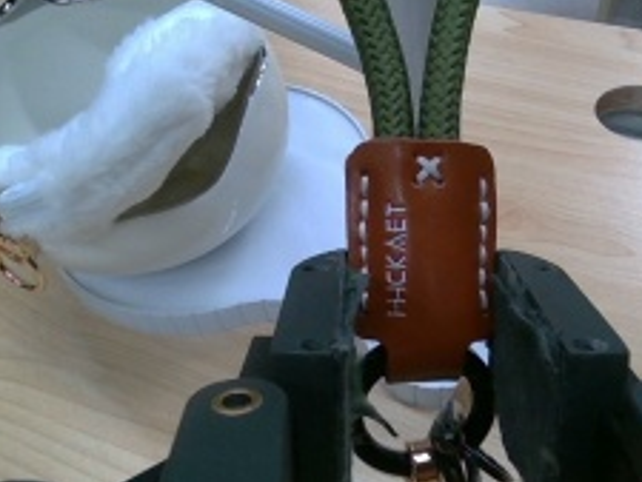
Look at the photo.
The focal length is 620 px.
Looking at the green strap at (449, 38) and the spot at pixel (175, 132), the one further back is the spot at pixel (175, 132).
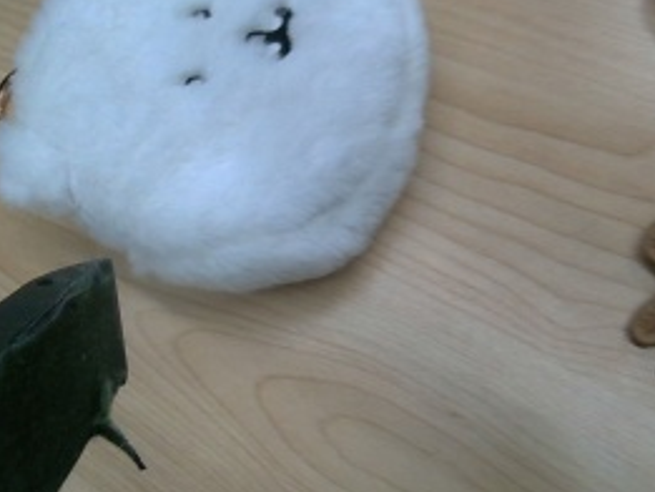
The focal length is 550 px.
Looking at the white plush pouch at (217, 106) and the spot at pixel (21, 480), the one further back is the white plush pouch at (217, 106).
